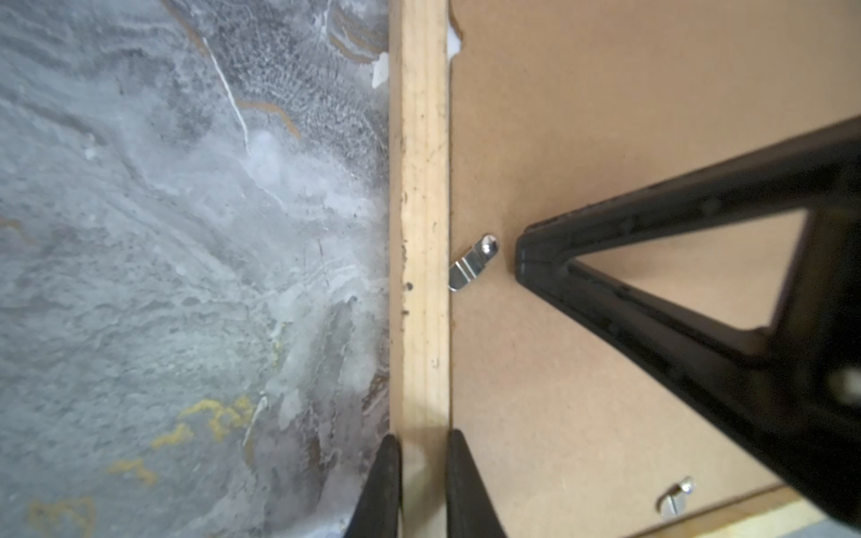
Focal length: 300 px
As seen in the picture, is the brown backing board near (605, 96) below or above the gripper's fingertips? Above.
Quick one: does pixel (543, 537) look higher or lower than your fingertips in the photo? Lower.
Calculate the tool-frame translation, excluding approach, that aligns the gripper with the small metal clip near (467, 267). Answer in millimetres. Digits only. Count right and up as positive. (17, 44)
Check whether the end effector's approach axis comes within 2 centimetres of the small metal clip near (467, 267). No.
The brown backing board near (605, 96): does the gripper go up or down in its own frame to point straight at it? up
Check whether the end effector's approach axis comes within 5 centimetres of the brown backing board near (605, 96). No.
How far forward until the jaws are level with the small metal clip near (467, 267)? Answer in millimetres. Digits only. 31
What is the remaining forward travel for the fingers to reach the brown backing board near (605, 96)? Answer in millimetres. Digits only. 76
